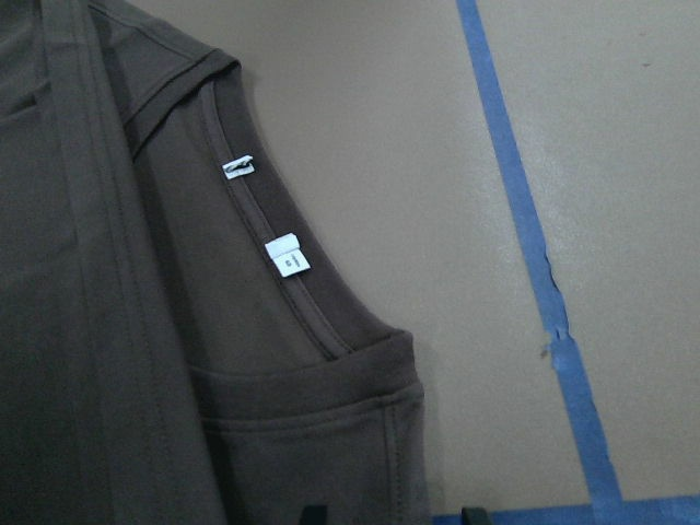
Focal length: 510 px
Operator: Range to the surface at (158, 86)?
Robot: 26.6 cm.
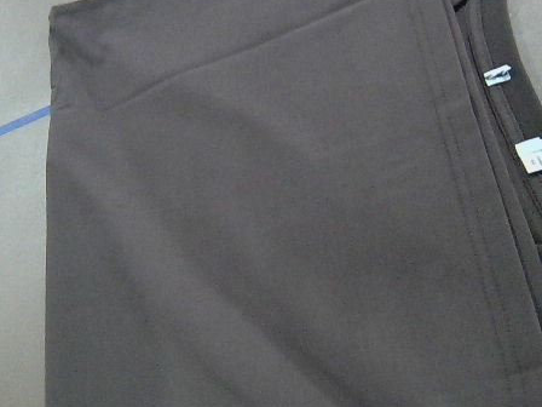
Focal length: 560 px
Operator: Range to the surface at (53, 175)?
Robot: 47.2 cm.
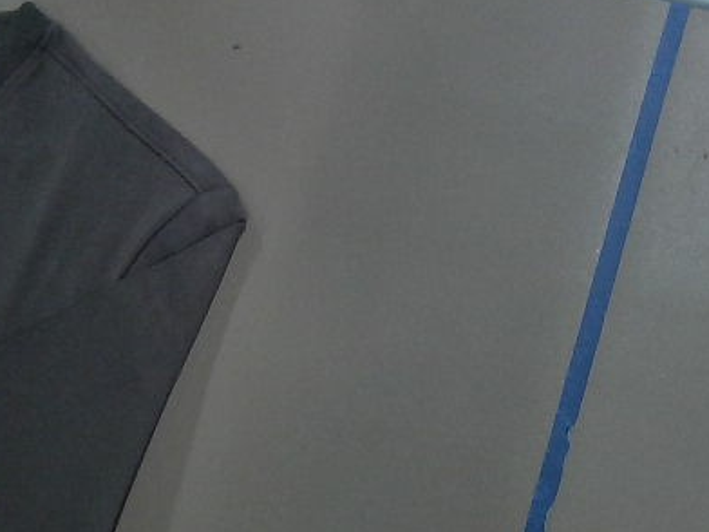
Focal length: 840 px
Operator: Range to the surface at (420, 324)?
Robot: 39.9 cm.
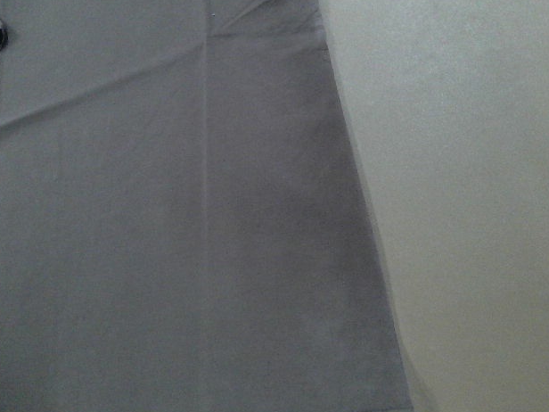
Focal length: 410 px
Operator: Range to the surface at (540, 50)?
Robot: 27.3 cm.
